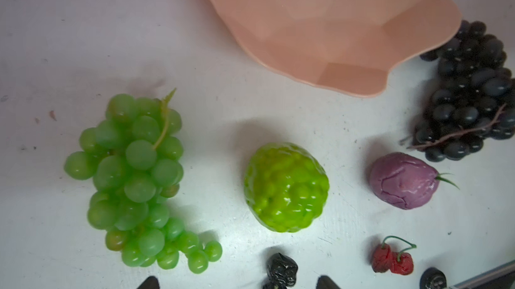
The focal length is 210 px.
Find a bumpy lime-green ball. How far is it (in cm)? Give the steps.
Pixel: (286, 183)
Opposite edges: (253, 156), (315, 218)
Size in pixels = √((315 − 253)² + (218 − 156)²) = 88 px
True size ≈ 6.9 cm
Depth = focal length × true size ÷ size in pixels = 210 × 6.9 ÷ 88 = 16.5 cm
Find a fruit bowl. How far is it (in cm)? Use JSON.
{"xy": [332, 36], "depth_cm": 20.8}
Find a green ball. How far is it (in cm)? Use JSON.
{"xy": [80, 162], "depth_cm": 14.0}
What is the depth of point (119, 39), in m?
0.18
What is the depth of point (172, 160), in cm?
15.1
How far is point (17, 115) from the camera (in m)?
0.17
